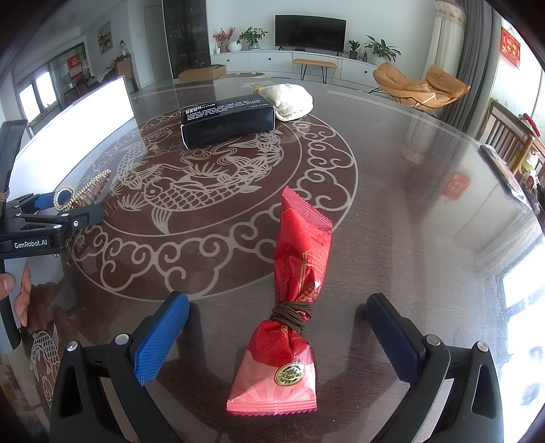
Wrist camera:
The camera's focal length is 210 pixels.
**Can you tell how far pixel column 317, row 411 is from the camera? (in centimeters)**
Pixel column 317, row 411 sits about 7.8 centimeters away.

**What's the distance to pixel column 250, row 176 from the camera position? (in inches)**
Roughly 7.0 inches.

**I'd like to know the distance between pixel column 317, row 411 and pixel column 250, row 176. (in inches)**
7.0 inches

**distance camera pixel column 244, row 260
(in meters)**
0.130 meters, roughly.

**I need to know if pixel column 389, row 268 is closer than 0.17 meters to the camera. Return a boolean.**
True

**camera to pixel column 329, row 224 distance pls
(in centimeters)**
Somewhere near 12.0 centimeters.

